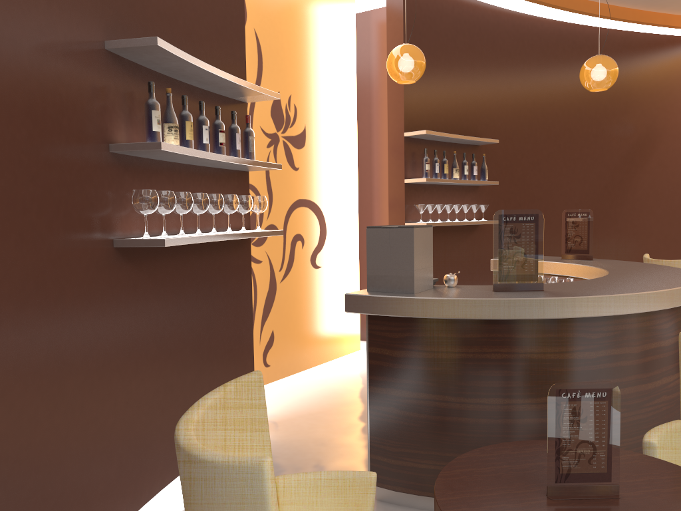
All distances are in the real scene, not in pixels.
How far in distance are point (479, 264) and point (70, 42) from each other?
16.8 ft

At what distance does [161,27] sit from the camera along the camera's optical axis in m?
3.04

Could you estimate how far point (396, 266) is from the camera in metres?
3.00

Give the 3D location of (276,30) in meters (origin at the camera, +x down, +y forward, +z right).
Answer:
(-2.00, 5.25, -0.57)

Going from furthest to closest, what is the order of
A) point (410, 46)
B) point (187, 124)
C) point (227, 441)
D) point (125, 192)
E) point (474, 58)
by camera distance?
point (474, 58)
point (410, 46)
point (187, 124)
point (125, 192)
point (227, 441)

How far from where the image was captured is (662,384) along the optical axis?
10.1 feet

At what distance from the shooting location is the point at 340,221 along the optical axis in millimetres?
6154

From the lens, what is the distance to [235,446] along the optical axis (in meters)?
1.74

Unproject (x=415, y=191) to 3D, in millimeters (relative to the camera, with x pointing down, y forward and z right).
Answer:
(-630, 5849, 749)

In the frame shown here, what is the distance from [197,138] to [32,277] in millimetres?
1338

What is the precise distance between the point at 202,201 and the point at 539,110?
5252 millimetres

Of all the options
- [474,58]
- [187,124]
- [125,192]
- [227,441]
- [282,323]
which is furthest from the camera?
[474,58]

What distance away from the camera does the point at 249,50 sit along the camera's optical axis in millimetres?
4984

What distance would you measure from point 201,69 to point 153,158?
510 millimetres

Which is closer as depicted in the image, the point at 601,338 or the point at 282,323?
the point at 601,338

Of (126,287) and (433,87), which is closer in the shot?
(126,287)

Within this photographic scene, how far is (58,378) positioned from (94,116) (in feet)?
3.56

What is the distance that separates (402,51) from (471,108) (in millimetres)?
2291

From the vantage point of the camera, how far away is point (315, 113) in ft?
18.9

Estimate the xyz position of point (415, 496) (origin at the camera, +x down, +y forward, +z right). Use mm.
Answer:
(1226, 3007, 382)

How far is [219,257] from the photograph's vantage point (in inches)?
142

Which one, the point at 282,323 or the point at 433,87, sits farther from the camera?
the point at 433,87

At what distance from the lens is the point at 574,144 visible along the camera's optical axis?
24.2 feet
